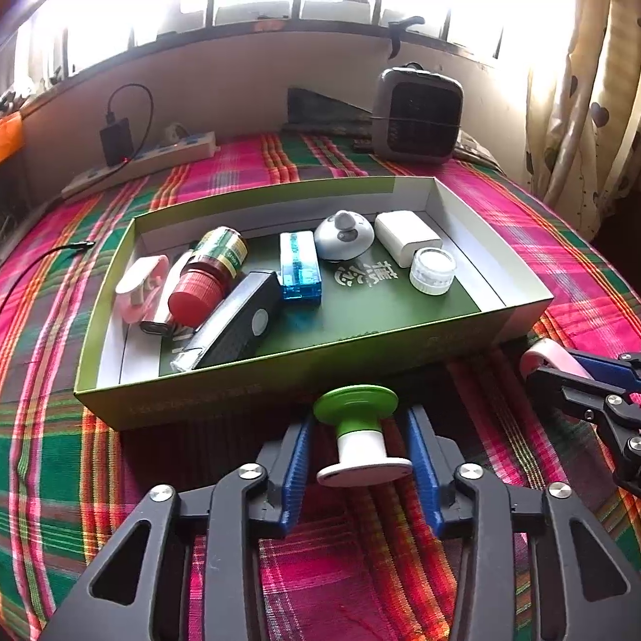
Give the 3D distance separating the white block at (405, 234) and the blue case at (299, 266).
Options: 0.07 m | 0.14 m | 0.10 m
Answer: 0.07 m
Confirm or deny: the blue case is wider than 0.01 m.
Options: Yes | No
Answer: Yes
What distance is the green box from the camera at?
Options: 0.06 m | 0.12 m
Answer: 0.12 m
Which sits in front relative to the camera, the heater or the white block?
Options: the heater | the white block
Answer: the white block
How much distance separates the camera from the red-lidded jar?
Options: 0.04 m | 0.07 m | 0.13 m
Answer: 0.13 m
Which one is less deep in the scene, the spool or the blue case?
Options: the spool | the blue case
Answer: the spool
